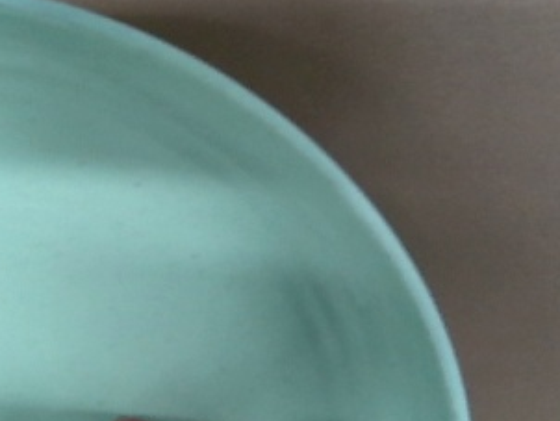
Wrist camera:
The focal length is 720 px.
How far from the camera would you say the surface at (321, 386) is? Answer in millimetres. 150 millimetres
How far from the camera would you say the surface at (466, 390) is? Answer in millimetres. 157 millimetres
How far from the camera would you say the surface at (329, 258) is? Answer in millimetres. 136 millimetres
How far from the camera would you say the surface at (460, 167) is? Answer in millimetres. 143 millimetres
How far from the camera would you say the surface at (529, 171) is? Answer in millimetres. 144 millimetres
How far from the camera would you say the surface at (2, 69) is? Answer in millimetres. 124 millimetres
